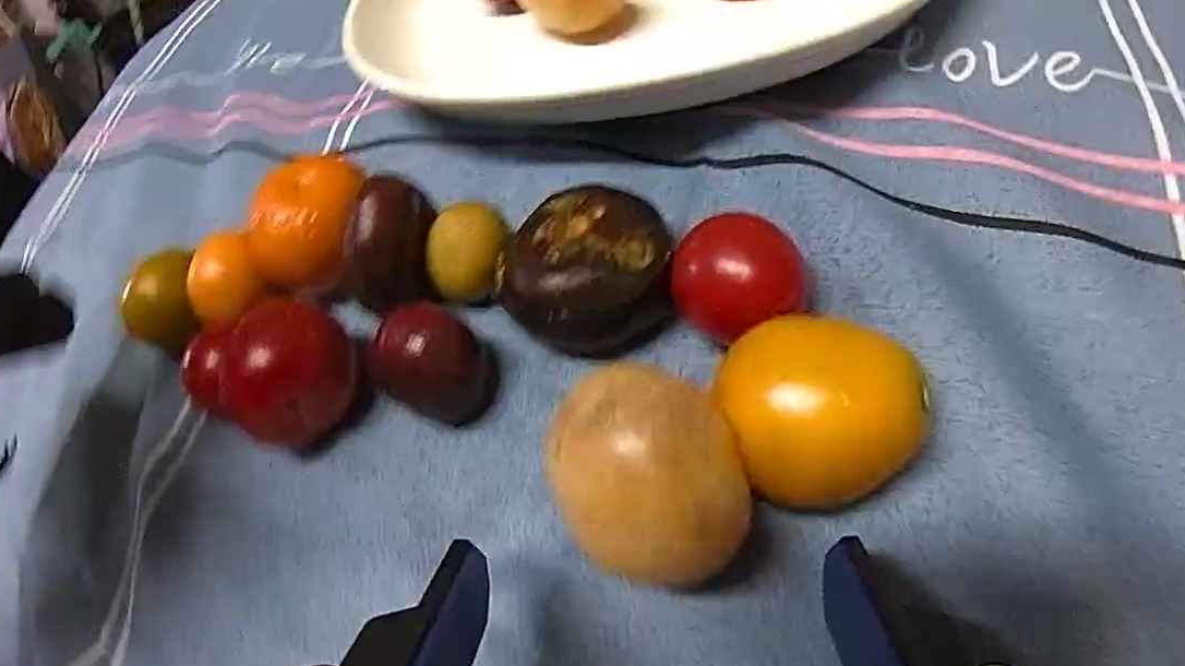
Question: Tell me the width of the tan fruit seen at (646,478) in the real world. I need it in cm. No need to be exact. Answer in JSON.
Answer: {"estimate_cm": 3}

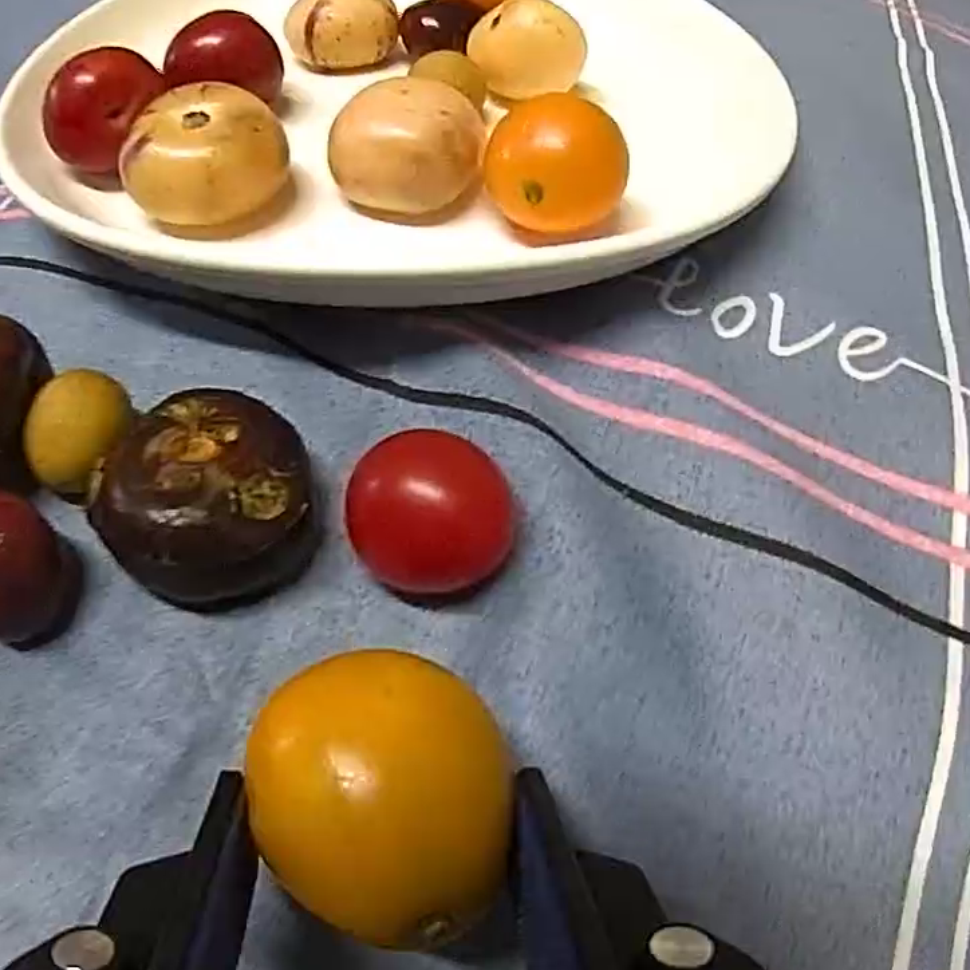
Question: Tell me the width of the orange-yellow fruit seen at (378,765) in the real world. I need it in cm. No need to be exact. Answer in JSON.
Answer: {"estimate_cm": 3}

